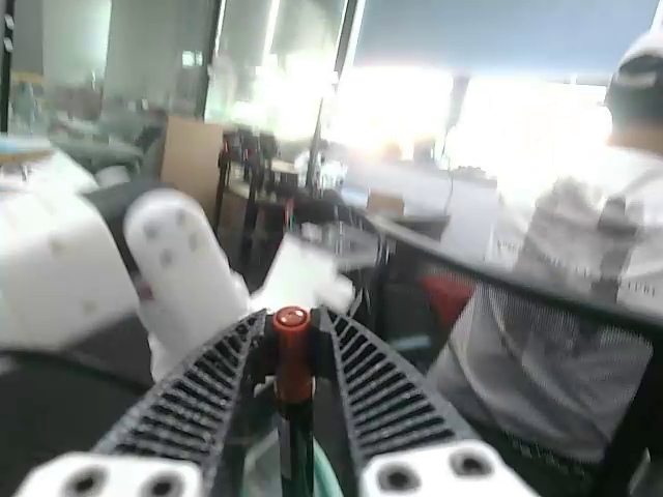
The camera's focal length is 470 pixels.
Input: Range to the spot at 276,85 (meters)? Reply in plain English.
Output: Roughly 3.07 metres from the viewpoint.
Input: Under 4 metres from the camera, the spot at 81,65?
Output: yes
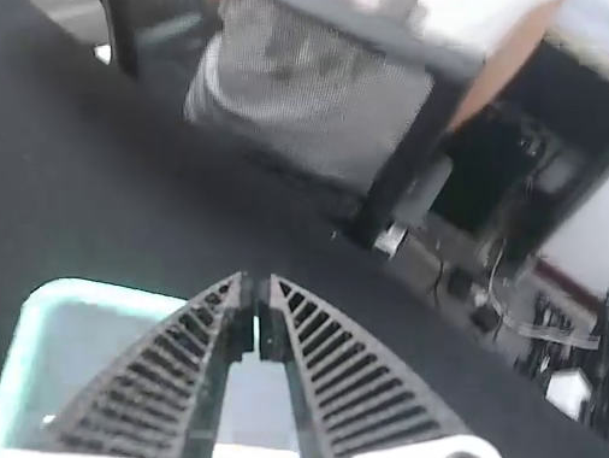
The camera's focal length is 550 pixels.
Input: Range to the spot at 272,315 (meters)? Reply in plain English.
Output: Roughly 0.12 metres from the viewpoint.
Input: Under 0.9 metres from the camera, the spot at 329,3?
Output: yes
